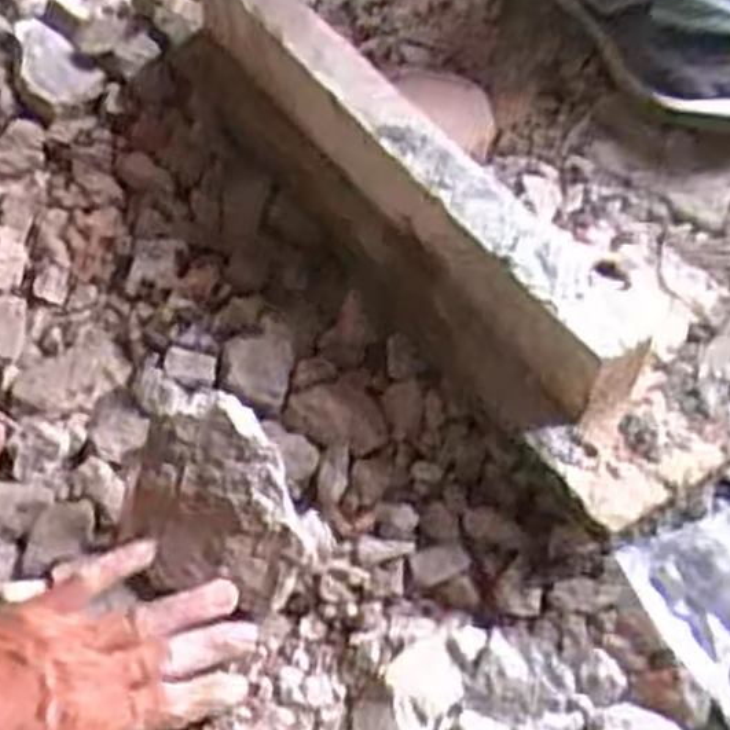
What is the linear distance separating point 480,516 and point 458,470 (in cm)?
2.8

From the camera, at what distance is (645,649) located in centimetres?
52.4

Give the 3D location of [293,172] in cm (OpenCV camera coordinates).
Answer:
(-4.3, -11.7, 65.5)

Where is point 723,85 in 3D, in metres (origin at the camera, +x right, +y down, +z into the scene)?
(0.229, -0.178, 0.688)

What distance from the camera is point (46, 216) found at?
69.2 centimetres

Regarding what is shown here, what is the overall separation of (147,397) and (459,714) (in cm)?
24.2

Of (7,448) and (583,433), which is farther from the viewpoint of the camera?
(7,448)

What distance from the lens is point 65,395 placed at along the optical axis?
62.0 centimetres

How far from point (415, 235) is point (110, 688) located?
0.279 meters

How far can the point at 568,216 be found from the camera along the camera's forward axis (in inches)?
26.36

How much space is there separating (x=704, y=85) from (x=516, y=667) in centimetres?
38.8

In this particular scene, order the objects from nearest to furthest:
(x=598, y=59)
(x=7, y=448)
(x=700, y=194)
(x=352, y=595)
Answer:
(x=352, y=595) → (x=7, y=448) → (x=700, y=194) → (x=598, y=59)

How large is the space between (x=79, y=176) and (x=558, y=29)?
0.348m

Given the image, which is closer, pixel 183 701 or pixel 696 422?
pixel 183 701

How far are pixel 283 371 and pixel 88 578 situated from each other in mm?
157

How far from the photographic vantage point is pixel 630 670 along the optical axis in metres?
0.519

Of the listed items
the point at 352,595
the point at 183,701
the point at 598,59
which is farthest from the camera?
the point at 598,59

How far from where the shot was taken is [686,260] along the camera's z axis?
25.36 inches

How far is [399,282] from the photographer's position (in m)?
0.608

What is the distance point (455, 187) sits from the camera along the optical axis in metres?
0.570

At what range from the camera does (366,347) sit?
61.5 cm

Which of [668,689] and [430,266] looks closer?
[668,689]

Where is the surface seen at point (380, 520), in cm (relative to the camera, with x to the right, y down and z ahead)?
(0.8, 8.1, 57.1)
